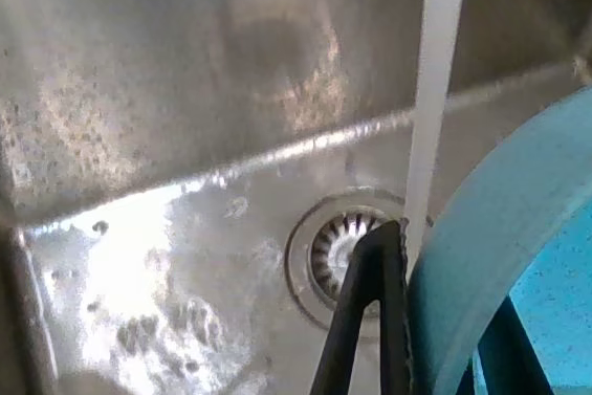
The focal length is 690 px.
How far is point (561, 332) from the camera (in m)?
0.15
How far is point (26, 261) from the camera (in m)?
0.47
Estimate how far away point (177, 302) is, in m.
0.47
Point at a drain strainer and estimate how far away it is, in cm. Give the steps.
Position in the image: (359, 210)
Edge pixels: (296, 300), (369, 189)
Size in the image = √((369 − 296)² + (300 − 189)²) = 133 px
Physical size ≈ 10.1 cm
Depth = focal length × physical size / size in the image = 690 × 10.1 / 133 = 52.4 cm
